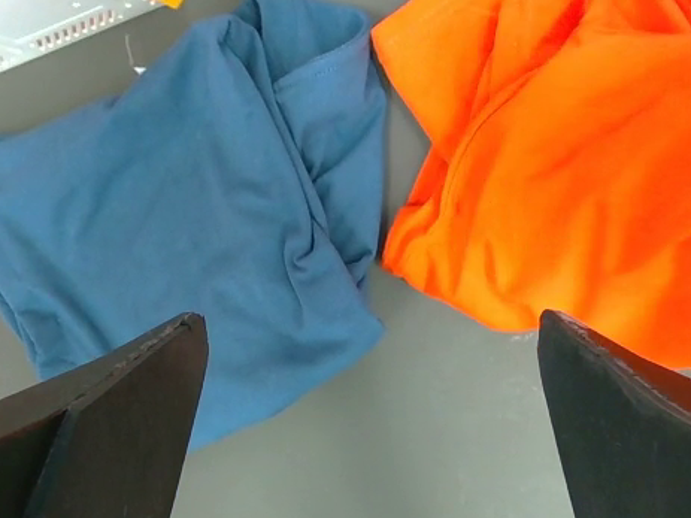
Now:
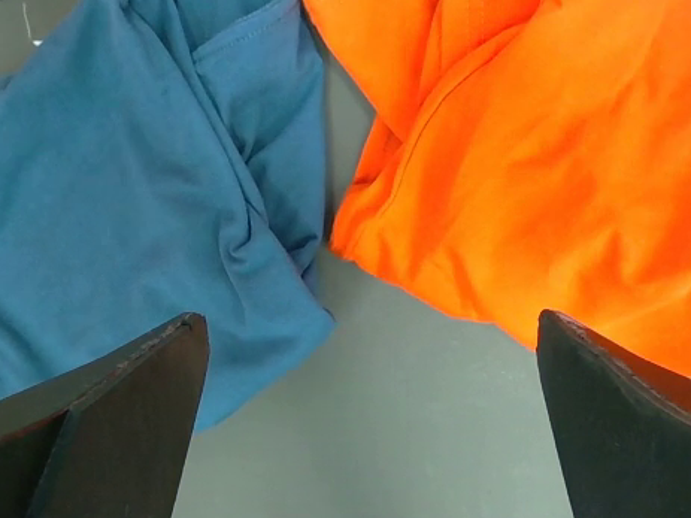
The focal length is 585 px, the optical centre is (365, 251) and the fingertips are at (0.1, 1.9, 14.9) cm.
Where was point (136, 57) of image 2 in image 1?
[225, 85]
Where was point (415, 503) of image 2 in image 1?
[446, 510]
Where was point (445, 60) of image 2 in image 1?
[491, 96]
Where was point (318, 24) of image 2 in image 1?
[385, 64]
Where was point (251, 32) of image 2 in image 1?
[327, 68]
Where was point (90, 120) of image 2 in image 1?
[179, 138]
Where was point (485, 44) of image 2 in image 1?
[519, 79]
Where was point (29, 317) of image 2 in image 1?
[107, 310]
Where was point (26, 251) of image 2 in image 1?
[110, 251]
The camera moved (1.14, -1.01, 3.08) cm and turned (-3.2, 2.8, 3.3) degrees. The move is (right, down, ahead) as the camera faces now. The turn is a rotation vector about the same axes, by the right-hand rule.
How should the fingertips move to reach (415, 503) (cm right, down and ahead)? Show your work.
Match in image 1: (446, 510)
Lens distortion: small
Corrected for the turn = (446, 510) rotated by (3.2, -2.8, -3.3) degrees = (429, 466)
Disparity in y = 466 - 503 = -37 px
Pixels from centre = 466 - 251 = 215 px
Depth = (focal length · move down - pixels from centre · move ahead) / disparity = (585 · (-1.01) - 215 · 3.08) / (-37) = (-590.85 - 662.2) / (-37) = -1253.05 / (-37) = 33.9 cm
Right of the camera = (x - centre x) · depth / focal length = (415 - 365) · 33.9 / 585 = 2.9 cm
Down from the camera = (y - centre y) · depth / focal length = (503 - 251) · 33.9 / 585 = 14.6 cm
Offset = (right, down, depth) - fingertips = (2.9, 14.6, 33.9) - (0.1, 1.9, 14.9) = (2.8, 12.7, 19.0) cm
Would closing now pinch that exact spot? no
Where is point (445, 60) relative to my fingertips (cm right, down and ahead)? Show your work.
Match in image 1: (491, 96)
Lens distortion: small
Corrected for the turn = (491, 96) rotated by (3.2, -2.8, -3.3) degrees = (453, 56)
Disparity in x = 453 - 445 = 8 px, too small to triangulate
Depth ≈ 26.6 cm
Right of the camera = (x - centre x) · depth / focal length = (445 - 365) · 26.6 / 585 = 3.6 cm
Down from the camera = (y - centre y) · depth / focal length = (60 - 251) · 26.6 / 585 = -8.7 cm
Offset = (right, down, depth) - fingertips = (3.6, -8.7, 26.6) - (0.1, 1.9, 14.9) = (3.5, -10.6, 11.7) cm
Would closing now pinch that exact spot? no
